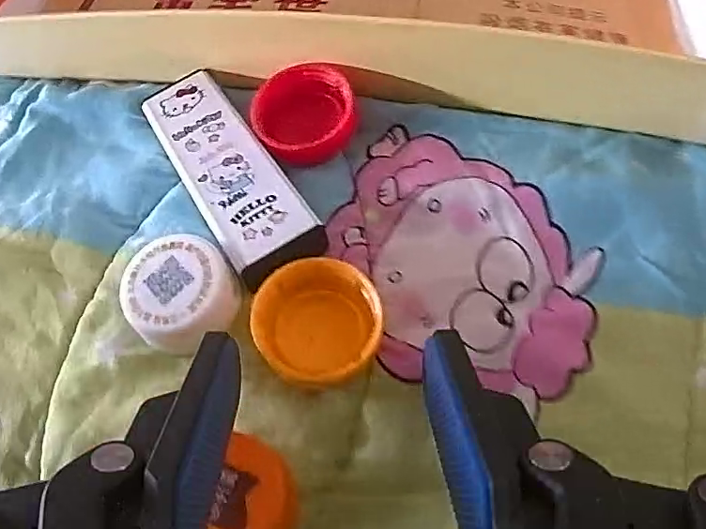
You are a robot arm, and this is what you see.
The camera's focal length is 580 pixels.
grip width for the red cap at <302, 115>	1.2 inches
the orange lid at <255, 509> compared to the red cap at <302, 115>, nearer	the orange lid
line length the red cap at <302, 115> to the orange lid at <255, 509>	4.4 inches
